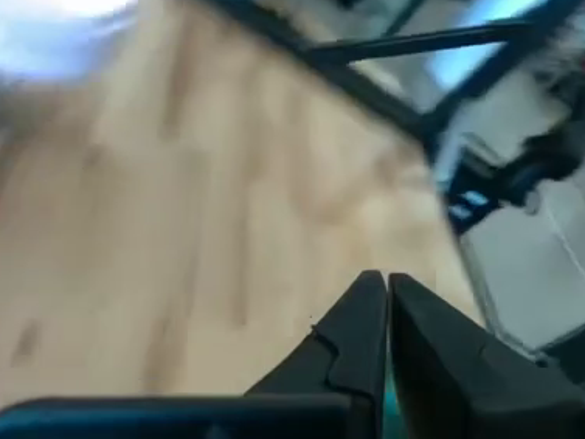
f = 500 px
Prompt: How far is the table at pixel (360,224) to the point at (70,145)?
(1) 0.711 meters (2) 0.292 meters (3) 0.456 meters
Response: (2) 0.292 meters

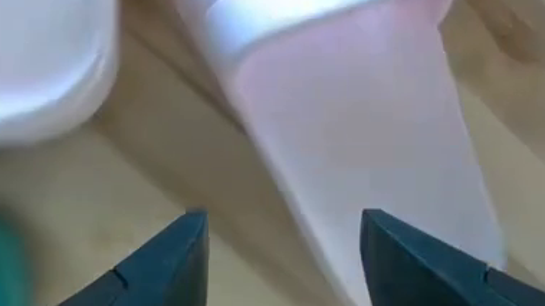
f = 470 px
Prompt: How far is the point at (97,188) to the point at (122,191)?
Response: 0.011 meters

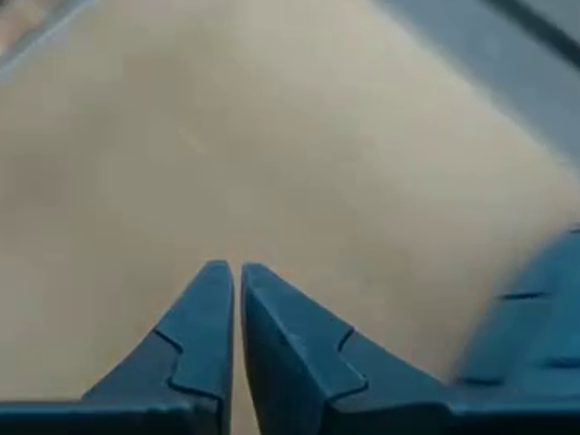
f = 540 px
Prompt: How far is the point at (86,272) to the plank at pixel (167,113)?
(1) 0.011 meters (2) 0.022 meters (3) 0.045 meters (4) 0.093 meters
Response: (4) 0.093 meters

